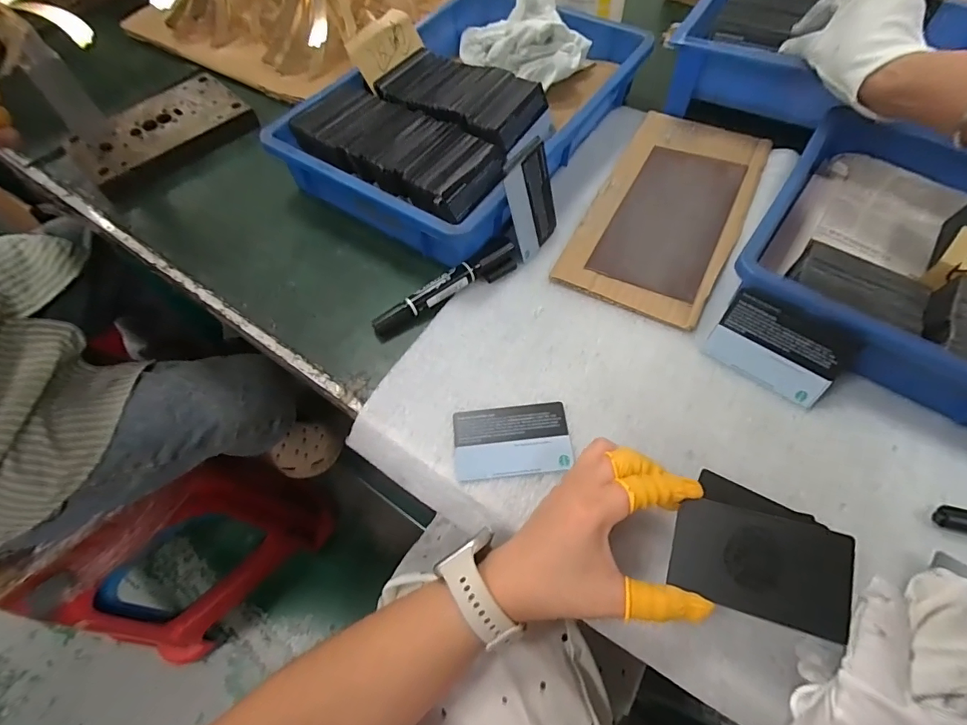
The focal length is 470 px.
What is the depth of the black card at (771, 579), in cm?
26.1
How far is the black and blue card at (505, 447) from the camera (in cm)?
35.2
